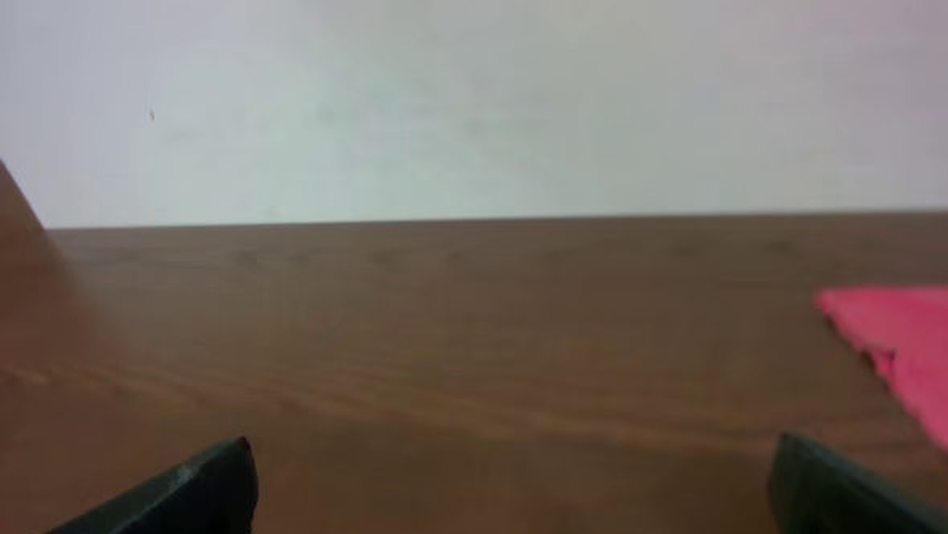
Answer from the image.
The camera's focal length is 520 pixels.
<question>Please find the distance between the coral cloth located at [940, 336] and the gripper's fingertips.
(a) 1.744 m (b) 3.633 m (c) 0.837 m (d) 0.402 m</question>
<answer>(d)</answer>
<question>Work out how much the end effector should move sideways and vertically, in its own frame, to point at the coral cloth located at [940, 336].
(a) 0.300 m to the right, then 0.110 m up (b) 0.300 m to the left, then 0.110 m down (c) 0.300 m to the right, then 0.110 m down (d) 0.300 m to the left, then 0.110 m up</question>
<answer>(c)</answer>
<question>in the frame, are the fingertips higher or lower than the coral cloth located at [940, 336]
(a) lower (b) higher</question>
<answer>(a)</answer>
